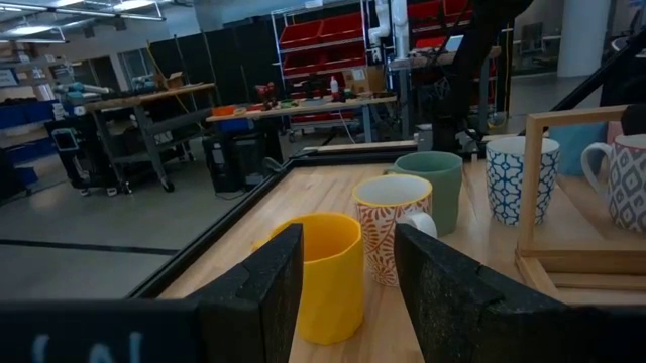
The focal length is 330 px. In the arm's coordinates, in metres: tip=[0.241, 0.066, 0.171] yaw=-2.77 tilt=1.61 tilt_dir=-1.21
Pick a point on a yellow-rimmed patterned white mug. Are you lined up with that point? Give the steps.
Yellow-rimmed patterned white mug: pixel (391, 193)
Spot straight below the gripper: below the picture
Offset right in the picture: about 0.054 m
Offset up in the picture: about 0.242 m
Picture right, in the arm's axes = (cos(yaw), sin(yaw)) = (cos(-2.77), sin(-2.77)) = (-0.932, -0.363)
Picture up, in the arm's axes = (-sin(yaw), cos(yaw)) = (0.363, -0.932)
Move = offset right * picture right + offset up * picture up = 0.054 * (-0.932, -0.363) + 0.242 * (0.363, -0.932) = (0.038, -0.245) m
New position = tip + move = (0.241, 0.066) + (0.038, -0.245) = (0.279, -0.179) m
Length of the move = sqrt(0.038^2 + (-0.245)^2) = 0.248 m
Lined up (within 0.02 m)? 0.248 >= 0.02, so no
